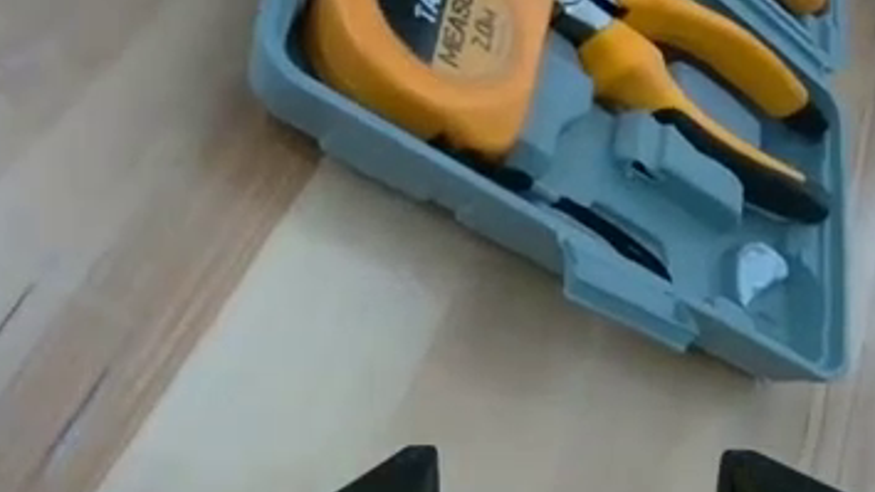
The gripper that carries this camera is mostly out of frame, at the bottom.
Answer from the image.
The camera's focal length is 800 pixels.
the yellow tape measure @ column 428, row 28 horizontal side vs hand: left
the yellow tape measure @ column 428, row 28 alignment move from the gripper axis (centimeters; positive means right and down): -3.2, -6.1
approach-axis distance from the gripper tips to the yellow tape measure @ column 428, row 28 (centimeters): 10.5
